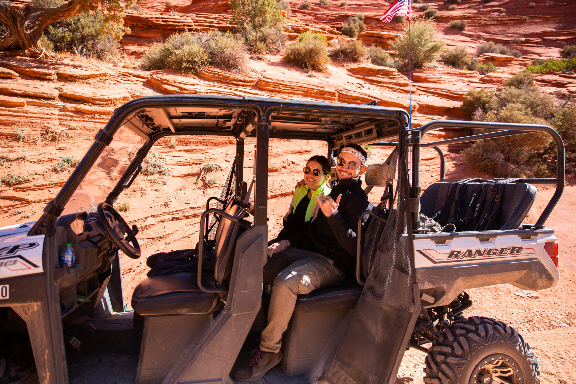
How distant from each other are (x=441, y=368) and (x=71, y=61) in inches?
531

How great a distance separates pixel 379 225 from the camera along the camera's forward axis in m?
2.38

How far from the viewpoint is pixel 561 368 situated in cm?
330

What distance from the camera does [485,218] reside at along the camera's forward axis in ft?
9.64

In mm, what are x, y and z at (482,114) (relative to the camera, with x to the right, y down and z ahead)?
(7684, -3059, 12836)

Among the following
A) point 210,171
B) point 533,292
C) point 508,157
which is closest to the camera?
point 533,292

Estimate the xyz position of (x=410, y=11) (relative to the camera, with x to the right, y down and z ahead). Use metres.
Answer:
(2.14, -3.15, 5.68)

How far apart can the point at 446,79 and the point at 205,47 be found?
37.7ft

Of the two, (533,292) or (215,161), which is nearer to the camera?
(533,292)

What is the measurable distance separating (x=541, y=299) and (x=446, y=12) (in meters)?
33.9

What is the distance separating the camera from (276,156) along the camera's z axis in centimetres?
999

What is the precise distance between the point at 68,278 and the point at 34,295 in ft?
0.63

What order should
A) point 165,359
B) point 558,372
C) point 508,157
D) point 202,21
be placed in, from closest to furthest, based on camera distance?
point 165,359 → point 558,372 → point 508,157 → point 202,21

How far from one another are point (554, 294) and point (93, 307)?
6775 mm

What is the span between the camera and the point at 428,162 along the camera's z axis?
11195mm

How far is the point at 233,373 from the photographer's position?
2.33 m

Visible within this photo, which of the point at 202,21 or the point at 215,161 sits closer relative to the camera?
the point at 215,161

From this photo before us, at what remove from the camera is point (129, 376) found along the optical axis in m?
2.21

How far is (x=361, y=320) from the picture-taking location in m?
2.26

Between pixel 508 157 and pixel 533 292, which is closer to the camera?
pixel 533 292

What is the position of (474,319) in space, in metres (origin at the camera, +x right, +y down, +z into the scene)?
(1.47, 1.00, 2.57)

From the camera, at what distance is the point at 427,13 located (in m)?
30.3

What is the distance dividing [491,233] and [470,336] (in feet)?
2.56
